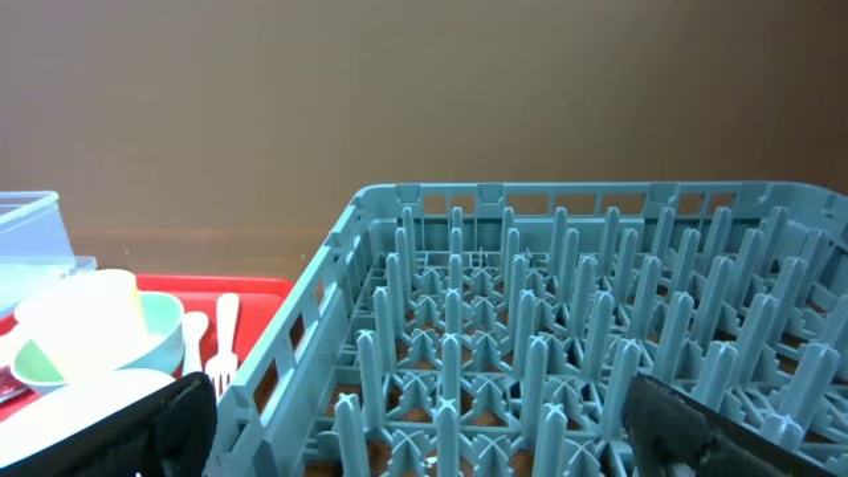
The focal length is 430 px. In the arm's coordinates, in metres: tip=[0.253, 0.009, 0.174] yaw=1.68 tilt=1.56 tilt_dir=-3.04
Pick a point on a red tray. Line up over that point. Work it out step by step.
Red tray: pixel (263, 292)
Going straight down, the gripper lands: below the image
Error right in the image ≈ -0.183 m
Error up in the image ≈ 0.338 m
Image right, in the arm's axes = (cos(yaw), sin(yaw)) = (cos(1.68), sin(1.68)) = (-0.109, 0.994)
Image up, in the arm's axes = (-sin(yaw), cos(yaw)) = (-0.994, -0.109)
Move = error right × image right + error up × image up = -0.183 × (-0.109, 0.994) + 0.338 × (-0.994, -0.109) = (-0.316, -0.219) m
Goal = tip + move = (0.253, 0.009) + (-0.316, -0.219) = (-0.063, -0.210) m
Length of the move = √((-0.316)² + (-0.219)²) = 0.384 m
Lined up to begin with (within 0.02 m)? 0.384 ≥ 0.02, so no
